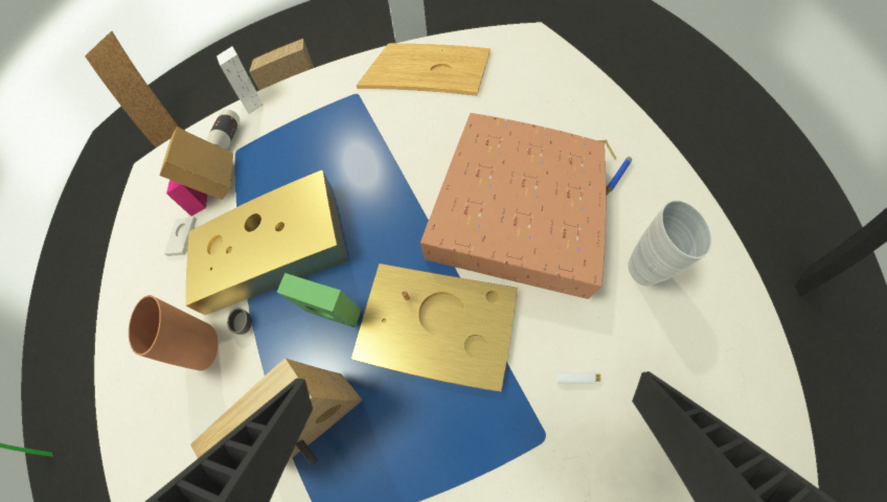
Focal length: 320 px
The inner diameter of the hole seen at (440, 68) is 3.8 centimetres.
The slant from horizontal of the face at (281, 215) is 0°.
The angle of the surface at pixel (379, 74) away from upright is 90°.
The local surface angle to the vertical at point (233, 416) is 90°.
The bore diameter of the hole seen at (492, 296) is 1.3 centimetres.
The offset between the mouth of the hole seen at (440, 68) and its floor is 0.5 centimetres.
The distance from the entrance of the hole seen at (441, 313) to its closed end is 0.7 centimetres.
